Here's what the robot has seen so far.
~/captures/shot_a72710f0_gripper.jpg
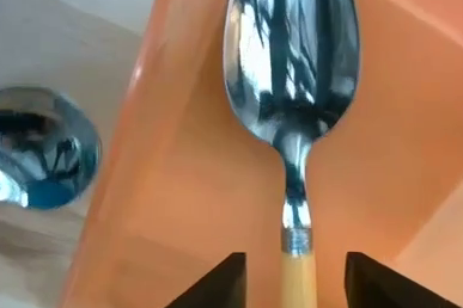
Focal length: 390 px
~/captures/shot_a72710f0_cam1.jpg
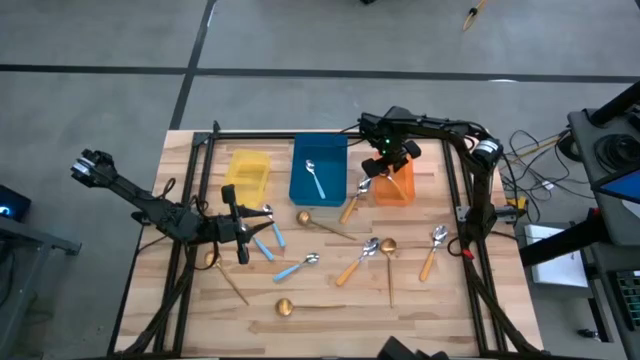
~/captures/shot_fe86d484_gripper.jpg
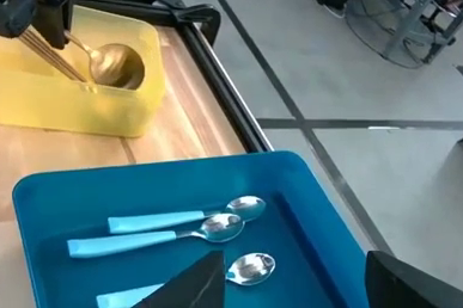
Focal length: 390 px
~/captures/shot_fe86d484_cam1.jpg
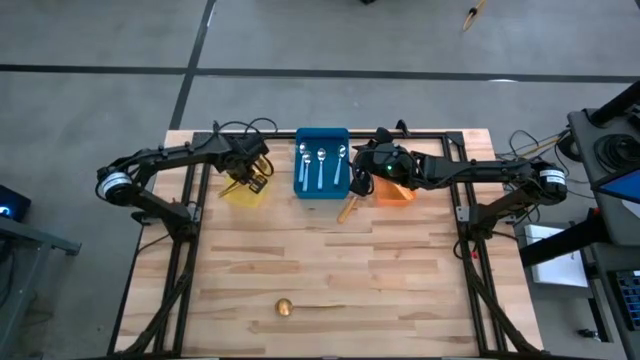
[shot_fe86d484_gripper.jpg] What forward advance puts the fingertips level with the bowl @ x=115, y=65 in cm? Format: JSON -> {"result_cm": 32.3}
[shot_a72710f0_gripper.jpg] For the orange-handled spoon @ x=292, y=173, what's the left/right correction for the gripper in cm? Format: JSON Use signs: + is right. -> {"right_cm": -0.3}
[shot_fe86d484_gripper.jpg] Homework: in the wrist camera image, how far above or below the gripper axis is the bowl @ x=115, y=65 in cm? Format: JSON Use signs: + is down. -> {"down_cm": -4.9}
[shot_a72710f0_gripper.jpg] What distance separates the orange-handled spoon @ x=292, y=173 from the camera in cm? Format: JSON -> {"result_cm": 12.1}
